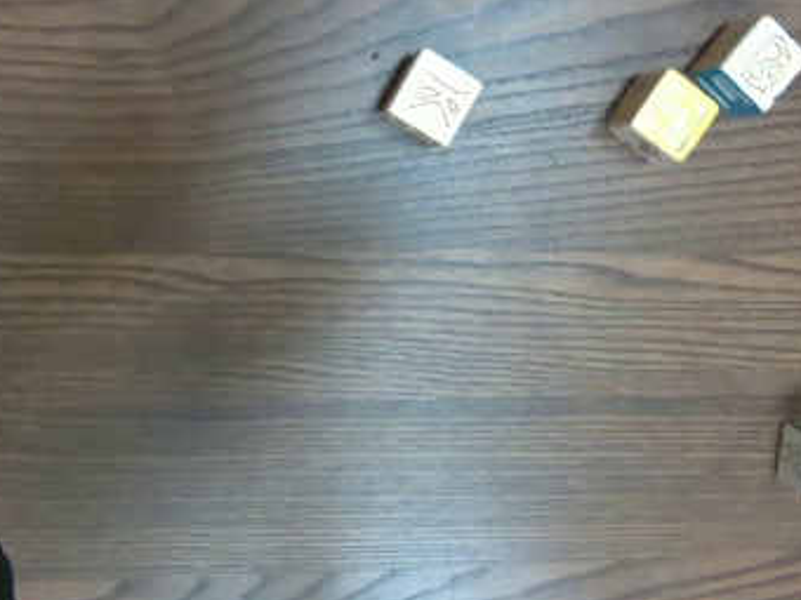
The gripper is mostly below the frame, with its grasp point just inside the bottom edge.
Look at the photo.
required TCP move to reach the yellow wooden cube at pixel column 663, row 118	right: 4 inches, up: 0 inches and forward: 10 inches
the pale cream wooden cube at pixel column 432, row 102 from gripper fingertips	10 inches
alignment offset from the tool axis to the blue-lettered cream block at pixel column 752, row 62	right: 6 inches and up: 1 inch
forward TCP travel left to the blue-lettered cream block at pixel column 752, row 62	11 inches
